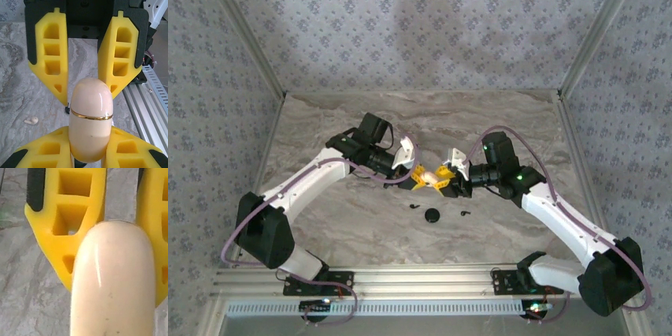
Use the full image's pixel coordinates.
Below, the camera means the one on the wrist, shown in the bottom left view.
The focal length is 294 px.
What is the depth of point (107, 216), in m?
0.462
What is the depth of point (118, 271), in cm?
7.4
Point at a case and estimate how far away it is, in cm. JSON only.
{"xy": [111, 313], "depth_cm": 7.3}
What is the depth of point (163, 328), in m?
0.336
